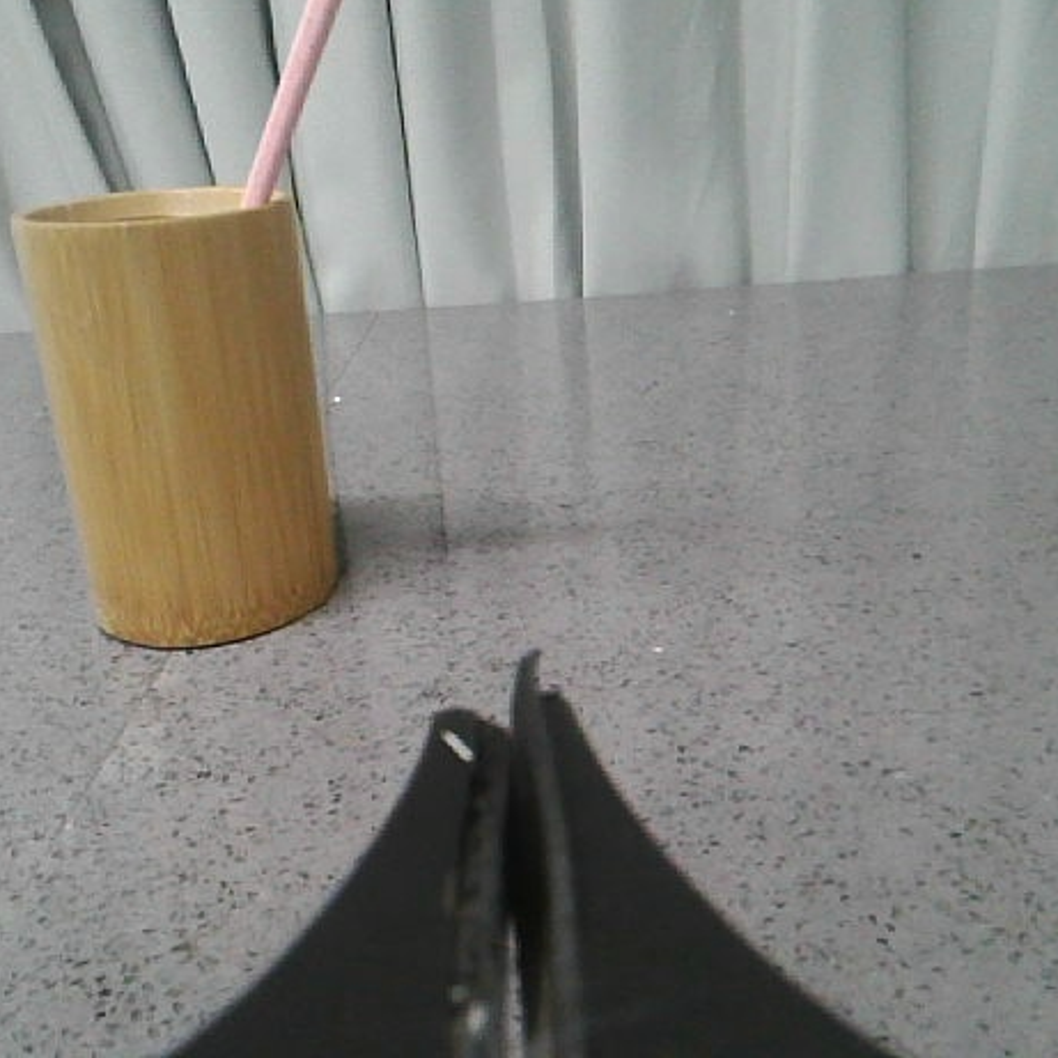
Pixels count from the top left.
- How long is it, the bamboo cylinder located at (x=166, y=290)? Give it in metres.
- 0.150 metres.
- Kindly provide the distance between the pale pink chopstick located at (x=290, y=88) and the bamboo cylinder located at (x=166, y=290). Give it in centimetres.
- 6.5 centimetres.
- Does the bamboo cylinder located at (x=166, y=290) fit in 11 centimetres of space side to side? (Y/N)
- Y.
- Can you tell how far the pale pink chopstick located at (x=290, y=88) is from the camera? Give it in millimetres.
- 313 millimetres.
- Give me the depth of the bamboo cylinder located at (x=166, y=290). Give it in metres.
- 0.312 metres.
